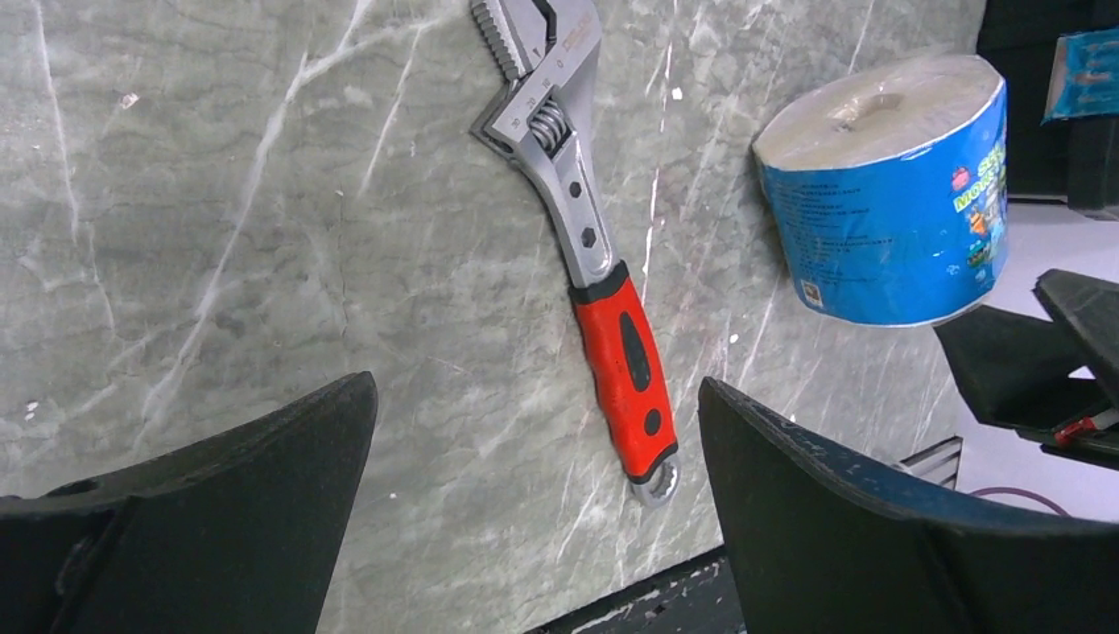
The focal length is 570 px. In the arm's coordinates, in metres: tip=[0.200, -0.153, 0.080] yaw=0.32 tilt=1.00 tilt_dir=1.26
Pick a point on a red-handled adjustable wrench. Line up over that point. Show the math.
Red-handled adjustable wrench: at (541, 33)
Where the gripper would land: (406, 347)
Offset right in the picture ≈ 0.044 m
Offset up in the picture ≈ 0.110 m
Picture right, in the arm's axes = (cos(yaw), sin(yaw)) = (cos(0.32), sin(0.32)) = (0.949, 0.315)
Picture up, in the arm's axes = (-sin(yaw), cos(yaw)) = (-0.315, 0.949)
Move = offset right · picture right + offset up · picture up = 0.044 · (0.949, 0.315) + 0.110 · (-0.315, 0.949) = (0.007, 0.118) m
Goal = tip + move = (0.200, -0.153) + (0.007, 0.118) = (0.207, -0.035) m
Length of the move = √(0.007² + 0.118²) = 0.118 m
Lined up already (within 0.02 m)? 0.118 ≥ 0.02, so no
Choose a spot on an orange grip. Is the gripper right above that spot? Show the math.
Orange grip: at (619, 344)
Where the gripper would land: (406, 347)
Offset right in the picture ≈ 0.091 m
Offset up in the picture ≈ -0.007 m
Picture right, in the arm's axes = (cos(yaw), sin(yaw)) = (cos(0.32), sin(0.32)) = (0.949, 0.315)
Picture up, in the arm's axes = (-sin(yaw), cos(yaw)) = (-0.315, 0.949)
Move = offset right · picture right + offset up · picture up = 0.091 · (0.949, 0.315) + (-0.007) · (-0.315, 0.949) = (0.089, 0.022) m
Goal = tip + move = (0.200, -0.153) + (0.089, 0.022) = (0.289, -0.131) m
Length of the move = √(0.089² + 0.022²) = 0.092 m
Lined up (within 0.02 m)? 0.092 ≥ 0.02, so no
